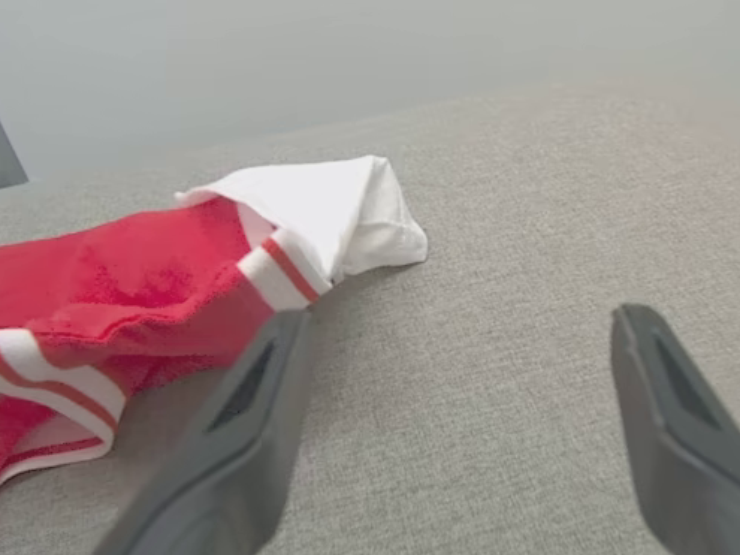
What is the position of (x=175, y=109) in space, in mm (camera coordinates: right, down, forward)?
(-188, -164, 742)

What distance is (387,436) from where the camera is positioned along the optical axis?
239 millimetres

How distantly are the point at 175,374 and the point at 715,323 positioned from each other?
195 mm

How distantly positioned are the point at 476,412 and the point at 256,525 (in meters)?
0.165

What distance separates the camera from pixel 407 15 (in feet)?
2.331

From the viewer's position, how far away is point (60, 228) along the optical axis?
15.55 inches

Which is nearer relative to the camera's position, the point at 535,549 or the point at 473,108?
the point at 535,549

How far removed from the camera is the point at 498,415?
0.240 metres

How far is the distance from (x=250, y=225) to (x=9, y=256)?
132mm

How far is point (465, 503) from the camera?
0.216 meters

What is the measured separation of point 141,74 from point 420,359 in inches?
21.92

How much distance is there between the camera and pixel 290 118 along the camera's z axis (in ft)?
2.488

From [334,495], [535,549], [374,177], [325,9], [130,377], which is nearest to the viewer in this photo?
[535,549]

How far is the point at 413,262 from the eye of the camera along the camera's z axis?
1.027 feet

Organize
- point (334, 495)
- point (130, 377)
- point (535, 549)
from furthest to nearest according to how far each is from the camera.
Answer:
point (130, 377), point (334, 495), point (535, 549)

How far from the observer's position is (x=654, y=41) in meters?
0.750

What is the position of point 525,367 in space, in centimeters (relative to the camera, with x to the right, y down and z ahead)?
(5.4, 3.1, 25.5)

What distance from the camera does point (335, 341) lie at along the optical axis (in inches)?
10.96

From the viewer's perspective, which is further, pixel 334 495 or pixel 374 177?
pixel 374 177

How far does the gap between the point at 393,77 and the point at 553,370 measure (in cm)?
54.9

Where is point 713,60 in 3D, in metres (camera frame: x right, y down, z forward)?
(0.377, -0.239, 0.772)

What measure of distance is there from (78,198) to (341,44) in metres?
0.368

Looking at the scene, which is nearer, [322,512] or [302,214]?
[322,512]
